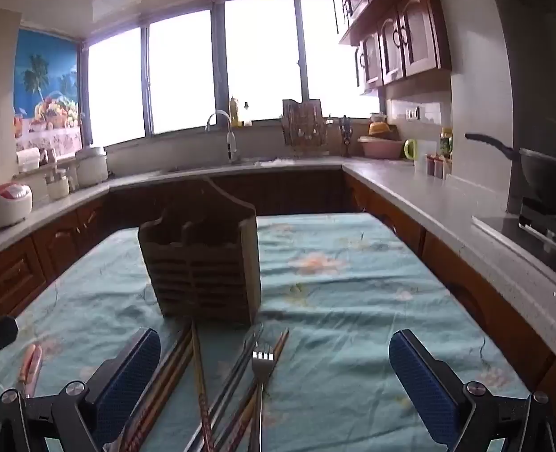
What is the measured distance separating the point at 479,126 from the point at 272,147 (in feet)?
4.86

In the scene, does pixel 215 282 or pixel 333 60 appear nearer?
pixel 215 282

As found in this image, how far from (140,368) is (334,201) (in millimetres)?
1501

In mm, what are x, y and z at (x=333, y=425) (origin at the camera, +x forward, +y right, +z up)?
(194, 51, -175)

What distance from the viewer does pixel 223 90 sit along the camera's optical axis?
1.98m

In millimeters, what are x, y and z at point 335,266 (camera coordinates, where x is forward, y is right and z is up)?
(478, 102, -70)

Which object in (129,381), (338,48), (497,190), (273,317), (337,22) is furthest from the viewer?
(338,48)

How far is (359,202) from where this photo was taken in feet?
3.88

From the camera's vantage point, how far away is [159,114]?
2040 mm

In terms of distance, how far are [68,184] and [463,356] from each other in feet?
6.96

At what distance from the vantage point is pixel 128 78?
1900 millimetres

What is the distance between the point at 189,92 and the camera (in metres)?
1.99

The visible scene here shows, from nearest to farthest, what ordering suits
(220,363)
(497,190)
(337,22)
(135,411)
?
(135,411) → (220,363) → (497,190) → (337,22)

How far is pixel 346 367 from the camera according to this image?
0.857 ft

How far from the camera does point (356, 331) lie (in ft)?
1.04

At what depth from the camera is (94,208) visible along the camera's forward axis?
1.33 meters

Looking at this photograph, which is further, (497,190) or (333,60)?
(333,60)

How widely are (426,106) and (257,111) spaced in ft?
4.10

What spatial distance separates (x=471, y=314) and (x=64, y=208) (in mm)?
1605

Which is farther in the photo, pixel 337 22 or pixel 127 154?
pixel 127 154

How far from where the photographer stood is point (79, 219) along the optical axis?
119.8 cm

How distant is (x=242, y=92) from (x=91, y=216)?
1437 millimetres

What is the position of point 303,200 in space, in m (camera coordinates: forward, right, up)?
(1.528, 0.144, 0.142)
